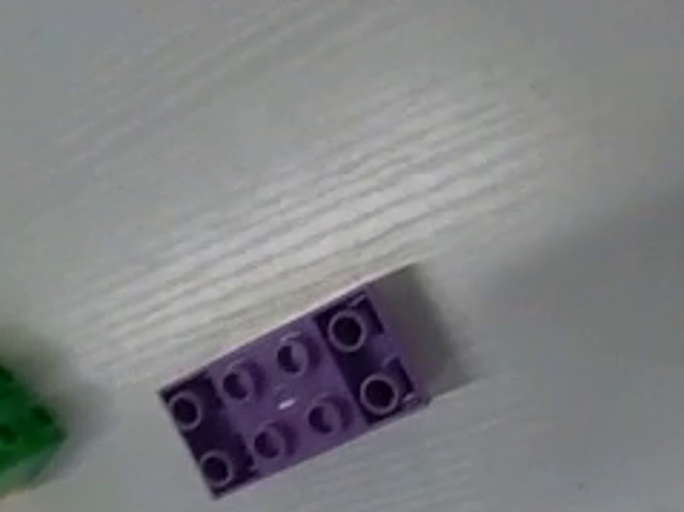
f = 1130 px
Tell me how wide the small purple lego seen at 304,387 is. Tell me briefly.
About 29 mm.
